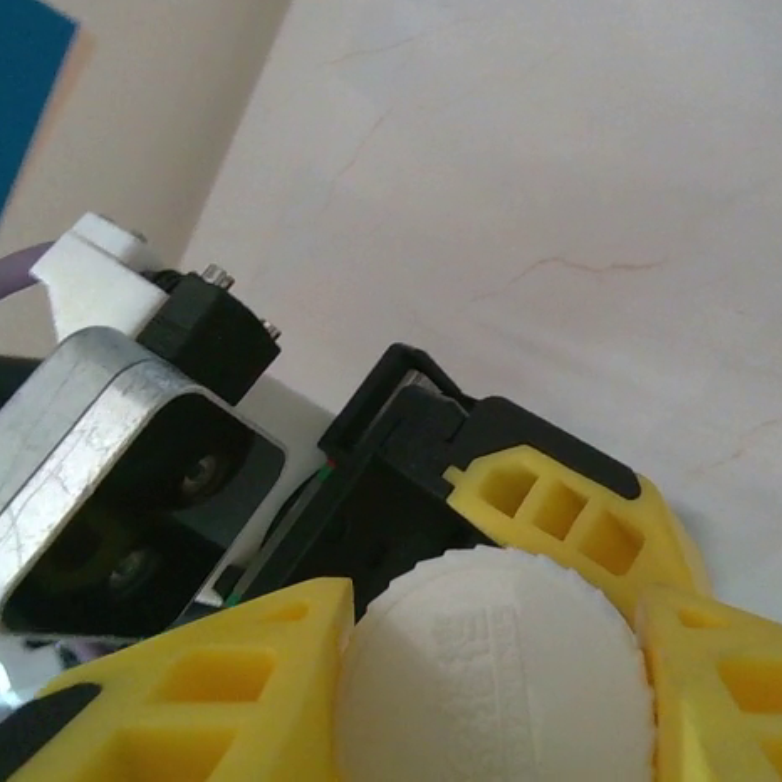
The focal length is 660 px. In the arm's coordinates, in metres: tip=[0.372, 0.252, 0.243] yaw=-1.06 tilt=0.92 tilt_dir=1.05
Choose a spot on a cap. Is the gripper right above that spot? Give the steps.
Cap: pixel (500, 646)
Spot straight below the gripper: (496, 614)
Error right in the picture ≈ 0.009 m
Error up in the picture ≈ -0.003 m
Picture right, in the arm's axes = (cos(yaw), sin(yaw)) = (cos(-1.06), sin(-1.06)) = (0.489, -0.872)
Picture up, in the arm's axes = (-sin(yaw), cos(yaw)) = (0.872, 0.489)
Move = error right × picture right + error up × picture up = 0.009 × (0.489, -0.872) + (-0.003) × (0.872, 0.489) = (0.002, -0.009) m
Target = tip + move = (0.372, 0.252) + (0.002, -0.009) = (0.374, 0.243) m
Length of the move = √(0.002² + (-0.009)²) = 0.009 m
Lined up (within 0.02 m)? 0.009 < 0.02, so yes
